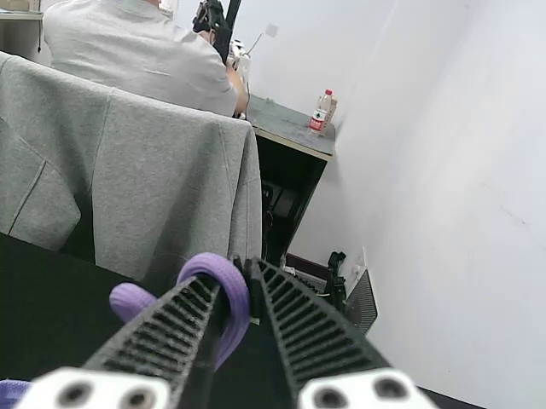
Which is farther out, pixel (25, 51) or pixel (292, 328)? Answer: pixel (25, 51)
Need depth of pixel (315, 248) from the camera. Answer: 211.1 cm
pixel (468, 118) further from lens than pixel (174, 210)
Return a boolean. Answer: true
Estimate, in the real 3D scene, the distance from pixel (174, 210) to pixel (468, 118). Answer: 91.8 cm
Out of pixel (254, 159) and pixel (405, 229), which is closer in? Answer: pixel (254, 159)
